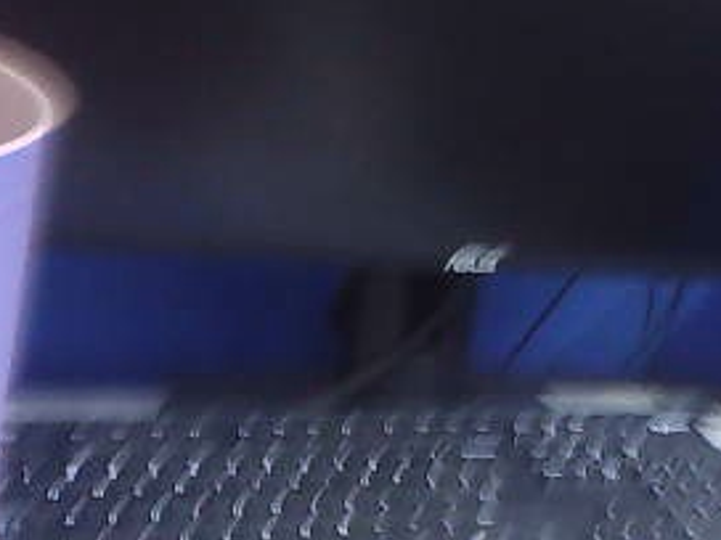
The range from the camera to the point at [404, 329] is 702 millimetres.
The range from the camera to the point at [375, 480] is 627 millimetres.
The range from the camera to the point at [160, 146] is 569 millimetres.
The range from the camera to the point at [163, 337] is 756 millimetres.
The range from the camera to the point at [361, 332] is 698 millimetres.
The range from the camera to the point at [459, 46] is 596 millimetres.
